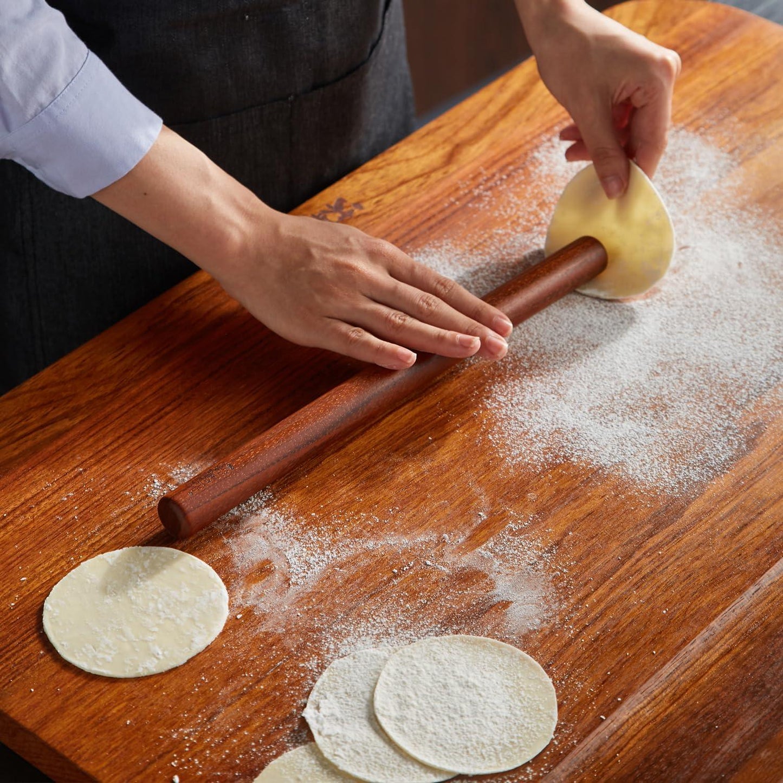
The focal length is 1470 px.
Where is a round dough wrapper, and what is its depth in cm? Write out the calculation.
Pixel: (135, 610)
Opposite edges: (45, 626), (228, 596)
Size in pixels = sqrt((228 - 45)**2 + (626 - 596)**2) = 185 px
Real size ~ 8.4 cm
Depth = focal length * real size / size in pixels = 1470 * 8.4 / 185 = 66.7 cm
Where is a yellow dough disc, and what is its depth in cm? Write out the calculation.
Pixel: (616, 232)
Opposite edges: (571, 180), (658, 279)
Size in pixels = sqrt((658 - 571)**2 + (279 - 180)**2) = 132 px
Real size ~ 7.3 cm
Depth = focal length * real size / size in pixels = 1470 * 7.3 / 132 = 81.3 cm
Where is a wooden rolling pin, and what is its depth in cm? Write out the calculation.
Pixel: (358, 399)
Opposite edges: (163, 524), (602, 246)
Size in pixels = sqrt((602 - 163)**2 + (524 - 246)**2) = 520 px
Real size ~ 25.4 cm
Depth = focal length * real size / size in pixels = 1470 * 25.4 / 520 = 71.8 cm
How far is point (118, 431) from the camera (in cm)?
73.7
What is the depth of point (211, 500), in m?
0.679
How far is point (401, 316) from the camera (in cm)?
75.2
